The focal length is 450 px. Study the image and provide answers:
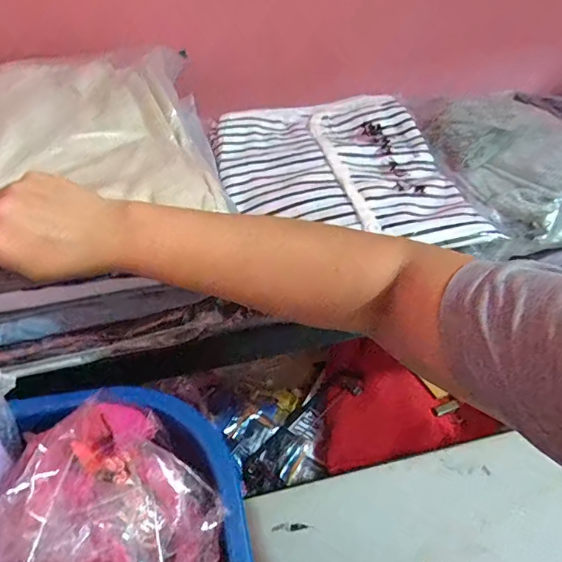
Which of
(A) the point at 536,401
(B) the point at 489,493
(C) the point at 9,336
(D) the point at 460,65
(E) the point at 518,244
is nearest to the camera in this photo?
(A) the point at 536,401

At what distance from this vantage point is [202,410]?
1.130 metres

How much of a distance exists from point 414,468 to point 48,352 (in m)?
0.449

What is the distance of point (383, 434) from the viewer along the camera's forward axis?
1045mm

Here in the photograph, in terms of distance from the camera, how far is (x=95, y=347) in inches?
16.81

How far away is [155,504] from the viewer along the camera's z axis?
27.2 centimetres

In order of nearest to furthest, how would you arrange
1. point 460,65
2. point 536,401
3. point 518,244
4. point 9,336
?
point 536,401 → point 9,336 → point 518,244 → point 460,65

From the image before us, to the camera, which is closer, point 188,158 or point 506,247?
point 188,158

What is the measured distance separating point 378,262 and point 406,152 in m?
0.278

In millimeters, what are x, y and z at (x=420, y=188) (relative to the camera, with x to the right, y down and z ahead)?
(150, -99, 487)

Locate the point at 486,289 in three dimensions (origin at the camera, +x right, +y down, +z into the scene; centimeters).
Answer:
(12.3, 0.5, 26.9)

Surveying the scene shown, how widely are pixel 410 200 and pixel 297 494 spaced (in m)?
0.373

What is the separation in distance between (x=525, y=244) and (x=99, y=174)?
433 millimetres

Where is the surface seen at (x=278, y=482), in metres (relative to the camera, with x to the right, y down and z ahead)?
(-0.007, 0.458, 1.025)

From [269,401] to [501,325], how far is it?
3.221 ft

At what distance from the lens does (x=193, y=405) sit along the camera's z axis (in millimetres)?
1132

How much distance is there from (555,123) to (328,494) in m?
0.556

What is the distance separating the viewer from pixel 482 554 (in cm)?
50.2

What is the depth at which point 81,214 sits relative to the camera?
319mm

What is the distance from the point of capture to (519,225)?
1.576ft

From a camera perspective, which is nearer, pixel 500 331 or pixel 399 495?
pixel 500 331

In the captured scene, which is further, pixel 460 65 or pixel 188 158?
pixel 460 65

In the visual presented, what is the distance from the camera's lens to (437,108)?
632mm
